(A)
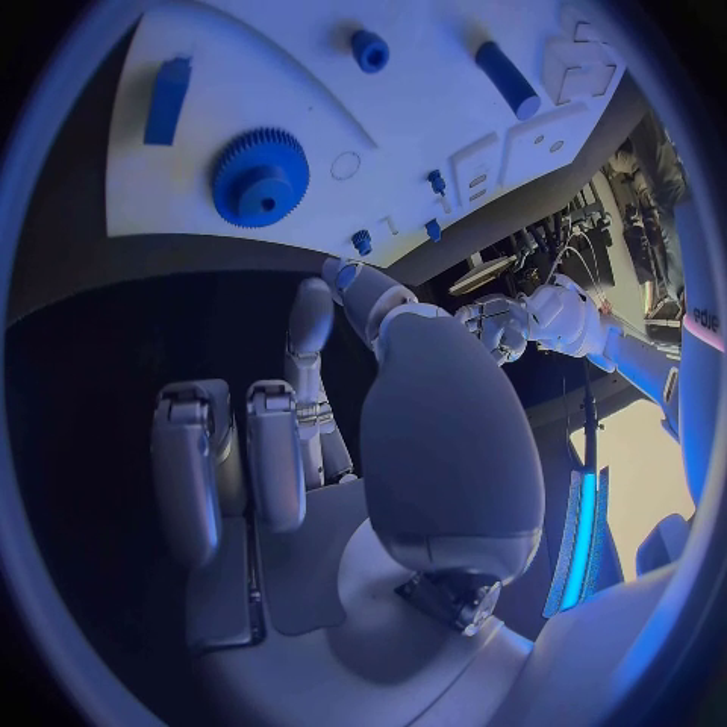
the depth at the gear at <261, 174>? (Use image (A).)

Close to 8.6 cm.

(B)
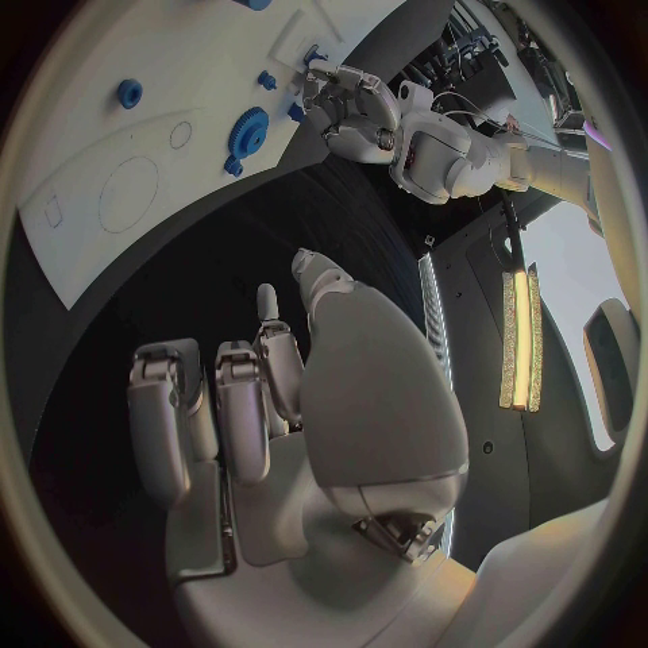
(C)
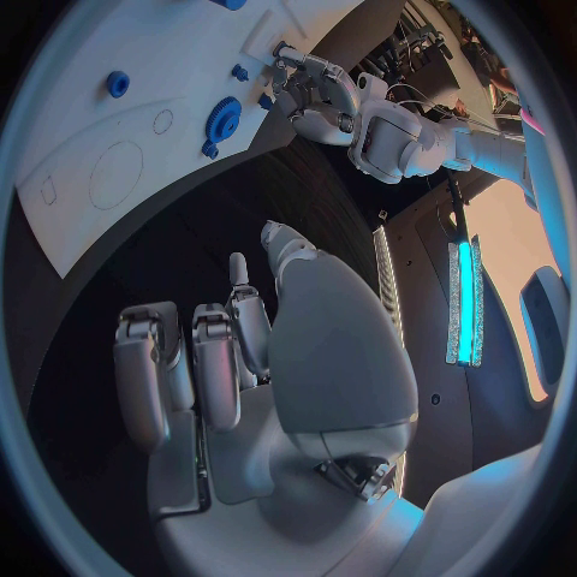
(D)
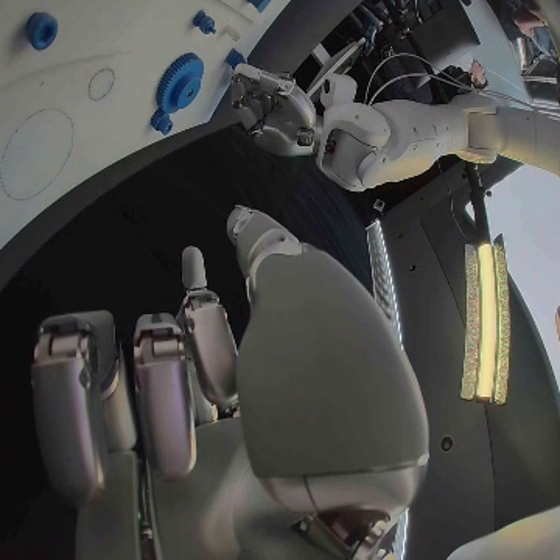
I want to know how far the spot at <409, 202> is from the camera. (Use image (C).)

188.8 cm from the camera.

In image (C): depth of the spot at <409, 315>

136.0 cm or so.

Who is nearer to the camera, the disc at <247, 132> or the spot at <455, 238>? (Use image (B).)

The disc at <247, 132> is nearer.

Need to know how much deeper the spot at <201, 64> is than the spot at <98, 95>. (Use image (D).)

7.5 cm behind.

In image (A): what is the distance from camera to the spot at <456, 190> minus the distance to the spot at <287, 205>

I'd say 8.7 cm.

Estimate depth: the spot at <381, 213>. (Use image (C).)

Around 226.9 cm.

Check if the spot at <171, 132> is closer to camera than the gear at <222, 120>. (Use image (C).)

Yes

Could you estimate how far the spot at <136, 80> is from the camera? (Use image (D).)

Its depth is about 12.6 cm.

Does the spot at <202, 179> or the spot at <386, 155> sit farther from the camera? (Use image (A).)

the spot at <386, 155>

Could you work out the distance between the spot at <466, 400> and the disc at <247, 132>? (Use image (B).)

My estimate is 173.5 cm.

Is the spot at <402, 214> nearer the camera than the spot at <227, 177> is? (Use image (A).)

No

